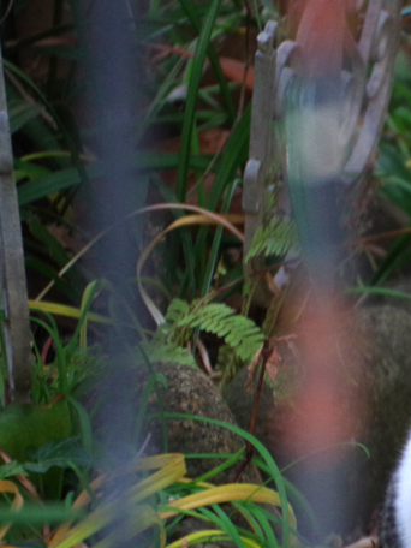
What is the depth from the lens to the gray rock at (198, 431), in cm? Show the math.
Edges: (194, 367), (194, 478)
Real span across the line of sight ≈ 5.3 cm
Span in pixels = 478 − 367 = 111 px
Focal length ≈ 10790 px
Depth = focal length × real span ÷ span in pixels = 10790 × 5.3 ÷ 111 = 515.2 cm
